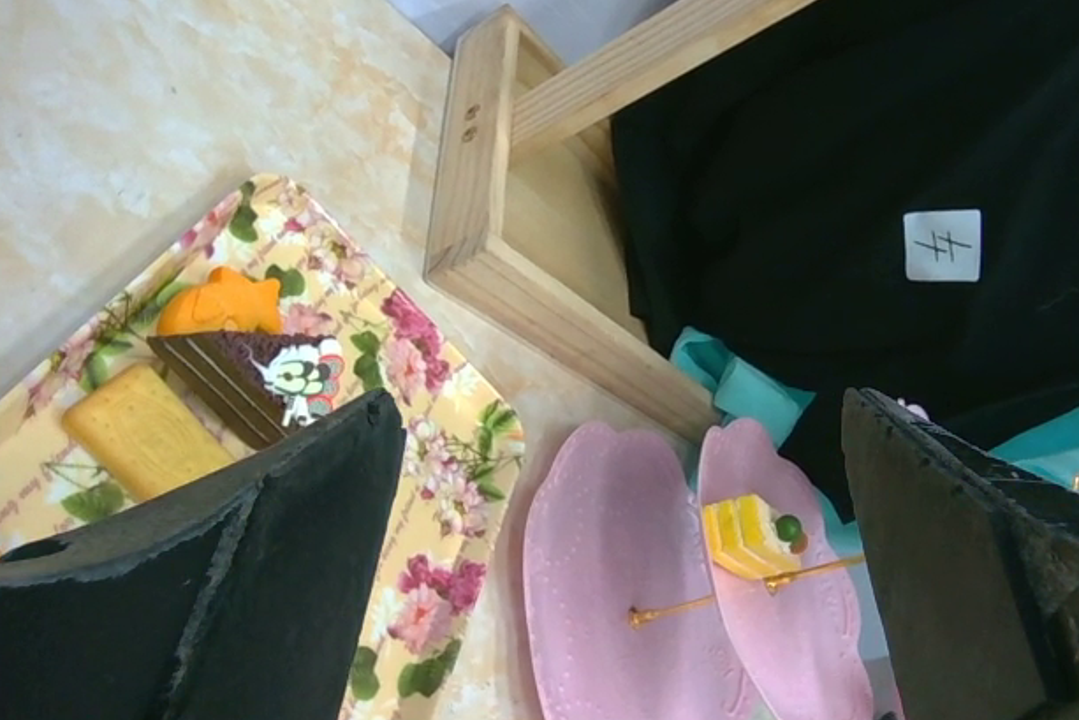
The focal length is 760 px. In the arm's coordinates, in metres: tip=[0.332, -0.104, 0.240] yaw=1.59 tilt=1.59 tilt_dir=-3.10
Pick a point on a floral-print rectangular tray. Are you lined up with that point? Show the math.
Floral-print rectangular tray: pixel (13, 486)
Spot straight below the gripper: (74, 636)
Gap right in the picture ≈ -0.038 m
Gap up in the picture ≈ 0.036 m
Picture right, in the arm's axes = (cos(yaw), sin(yaw)) = (cos(1.59), sin(1.59)) = (-0.019, 1.000)
Picture up, in the arm's axes = (-sin(yaw), cos(yaw)) = (-1.000, -0.019)
Move = gap right · picture right + gap up · picture up = -0.038 · (-0.019, 1.000) + 0.036 · (-1.000, -0.019) = (-0.035, -0.039) m
New position = tip + move = (0.332, -0.104) + (-0.035, -0.039) = (0.297, -0.143) m
Length of the move = √((-0.035)² + (-0.039)²) = 0.052 m
Lined up (within 0.02 m)? 0.052 ≥ 0.02, so no
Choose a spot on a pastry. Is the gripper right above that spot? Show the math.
Pastry: pixel (132, 425)
Spot straight below the gripper: (74, 636)
Gap right in the picture ≈ -0.018 m, after correcting for the viewing angle (in raw pixels, the point is right of the landing spot)
Gap up in the picture ≈ 0.067 m
Picture right, in the arm's axes = (cos(yaw), sin(yaw)) = (cos(1.59), sin(1.59)) = (-0.019, 1.000)
Picture up, in the arm's axes = (-sin(yaw), cos(yaw)) = (-1.000, -0.019)
Move = gap right · picture right + gap up · picture up = -0.018 · (-0.019, 1.000) + 0.067 · (-1.000, -0.019) = (-0.067, -0.019) m
New position = tip + move = (0.332, -0.104) + (-0.067, -0.019) = (0.265, -0.123) m
Length of the move = √((-0.067)² + (-0.019)²) = 0.070 m
Lined up (within 0.02 m)? 0.070 ≥ 0.02, so no
